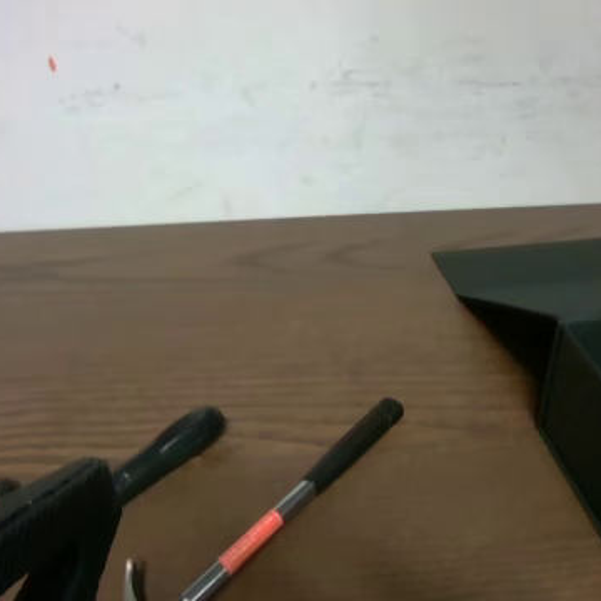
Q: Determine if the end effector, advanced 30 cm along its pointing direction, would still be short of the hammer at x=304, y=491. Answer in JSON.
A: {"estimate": false}
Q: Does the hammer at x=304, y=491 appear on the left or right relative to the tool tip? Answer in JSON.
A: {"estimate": "left"}
